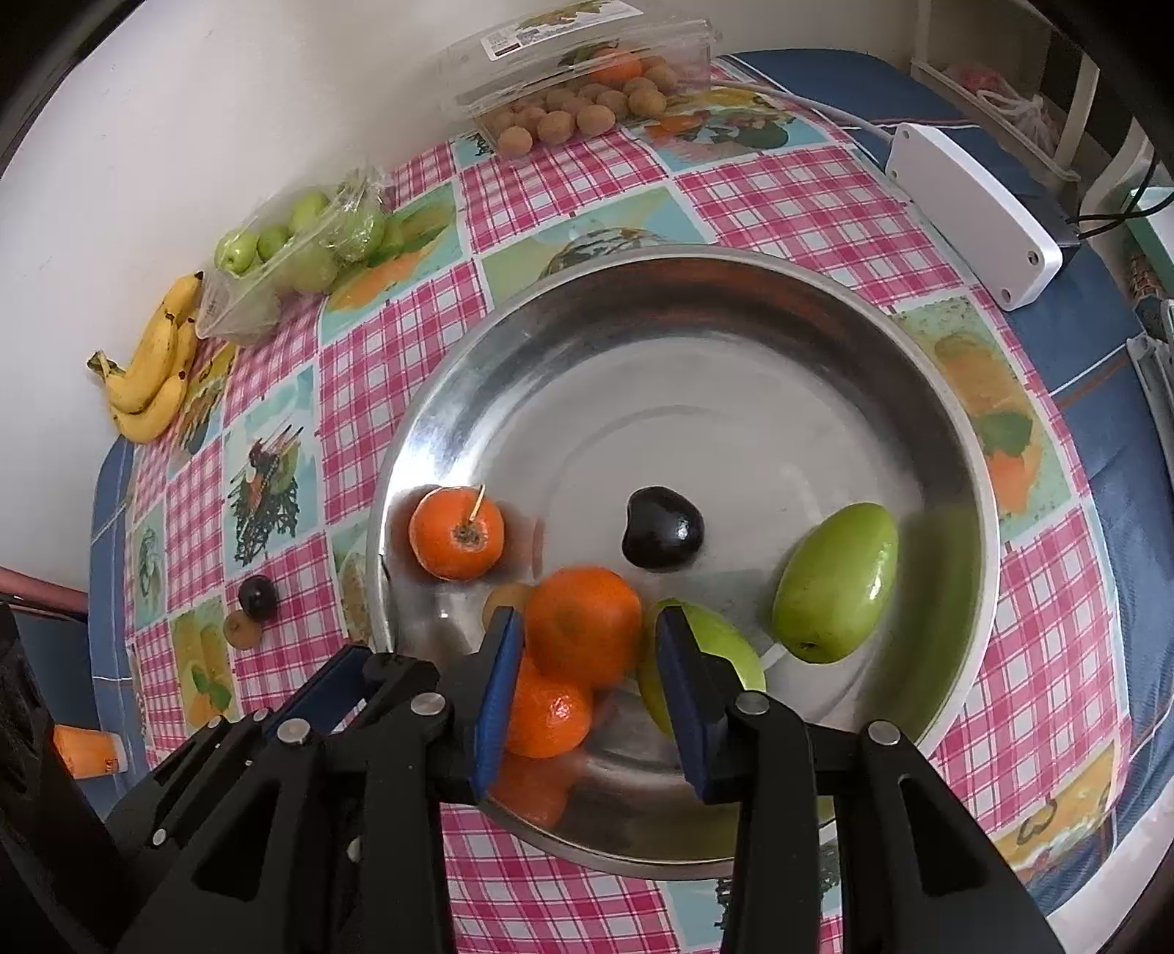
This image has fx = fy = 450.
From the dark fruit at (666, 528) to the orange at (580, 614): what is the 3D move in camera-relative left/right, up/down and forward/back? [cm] 2.8 to the left; 2.2 down; 2.7 back
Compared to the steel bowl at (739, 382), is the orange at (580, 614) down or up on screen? down
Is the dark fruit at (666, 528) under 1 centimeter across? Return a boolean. false
